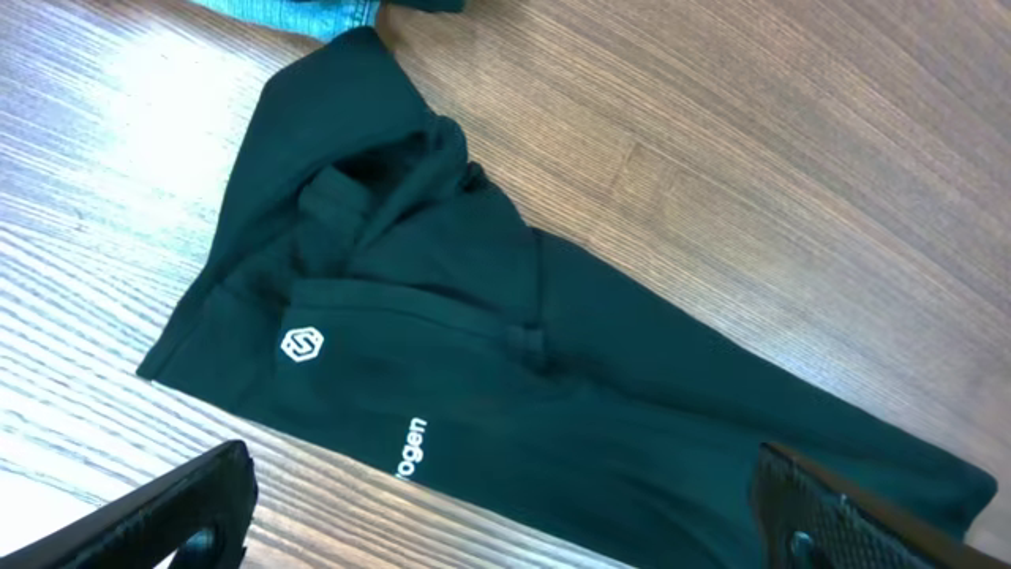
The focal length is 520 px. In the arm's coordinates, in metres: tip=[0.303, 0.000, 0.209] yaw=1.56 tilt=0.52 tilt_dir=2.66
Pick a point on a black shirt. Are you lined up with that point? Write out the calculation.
Black shirt: at (537, 356)
Where the gripper would land: (413, 346)
Gap right in the picture ≈ 0.078 m
Gap up in the picture ≈ -0.009 m
Picture right, in the arm's axes = (cos(yaw), sin(yaw)) = (cos(1.56), sin(1.56)) = (0.011, 1.000)
Picture up, in the arm's axes = (-sin(yaw), cos(yaw)) = (-1.000, 0.011)
Move = gap right × picture right + gap up × picture up = 0.078 × (0.011, 1.000) + (-0.009) × (-1.000, 0.011) = (0.010, 0.078) m
Goal = tip + move = (0.303, 0.000) + (0.010, 0.078) = (0.313, 0.078) m
Length of the move = √(0.010² + 0.078²) = 0.079 m
Lined up (within 0.02 m)? 0.079 ≥ 0.02, so no
